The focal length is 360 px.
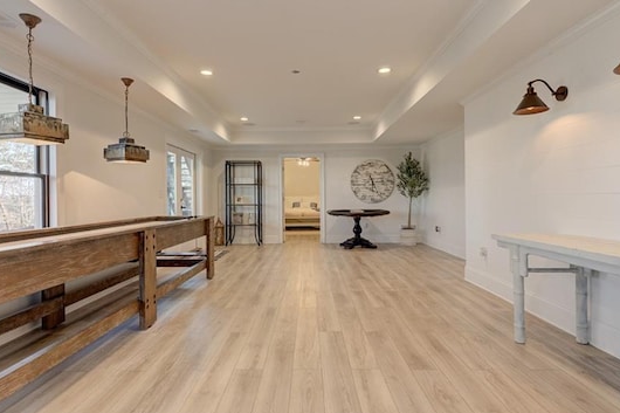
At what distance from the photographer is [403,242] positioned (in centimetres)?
793

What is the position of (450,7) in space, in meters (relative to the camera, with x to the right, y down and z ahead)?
(1.09, -1.55, 2.94)

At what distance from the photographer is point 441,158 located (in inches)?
282

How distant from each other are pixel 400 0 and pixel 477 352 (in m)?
2.56

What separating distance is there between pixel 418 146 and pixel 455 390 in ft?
23.1

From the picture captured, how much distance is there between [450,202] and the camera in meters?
6.79

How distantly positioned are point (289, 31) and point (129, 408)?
3.04 meters

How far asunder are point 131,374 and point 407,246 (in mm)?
6454

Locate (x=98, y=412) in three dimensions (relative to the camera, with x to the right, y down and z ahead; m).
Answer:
(-1.02, 0.99, 1.68)

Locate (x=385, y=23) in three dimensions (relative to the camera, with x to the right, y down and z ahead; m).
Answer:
(0.63, -1.56, 3.19)

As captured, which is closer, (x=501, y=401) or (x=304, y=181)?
(x=501, y=401)

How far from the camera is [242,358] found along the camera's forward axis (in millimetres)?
2315

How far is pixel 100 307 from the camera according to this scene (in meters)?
3.16

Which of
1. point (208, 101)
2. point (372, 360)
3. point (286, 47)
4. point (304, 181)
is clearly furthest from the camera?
point (304, 181)

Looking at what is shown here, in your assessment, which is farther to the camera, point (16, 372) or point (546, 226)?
point (546, 226)

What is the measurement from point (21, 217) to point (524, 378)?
153 inches

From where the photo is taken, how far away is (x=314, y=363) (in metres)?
2.26

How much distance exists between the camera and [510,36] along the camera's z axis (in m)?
2.83

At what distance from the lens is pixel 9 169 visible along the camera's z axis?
9.30 feet

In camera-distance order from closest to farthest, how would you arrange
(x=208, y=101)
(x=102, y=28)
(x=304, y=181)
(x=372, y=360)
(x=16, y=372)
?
(x=16, y=372) < (x=372, y=360) < (x=102, y=28) < (x=208, y=101) < (x=304, y=181)

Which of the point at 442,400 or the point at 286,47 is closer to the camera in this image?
the point at 442,400

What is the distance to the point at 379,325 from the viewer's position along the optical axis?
293 centimetres

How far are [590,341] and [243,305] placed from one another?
268 centimetres
